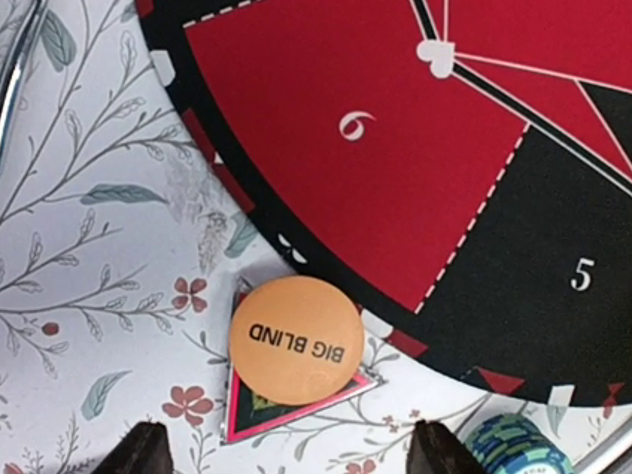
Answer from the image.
The estimated depth of the spot at pixel column 471, row 24 from the camera is 7.2 inches.
A string stretched from the spot at pixel column 391, row 38 to the orange button disc at column 297, row 339 would measure 4.6 inches.
The orange button disc at column 297, row 339 has a depth from the camera of 7.0 inches.
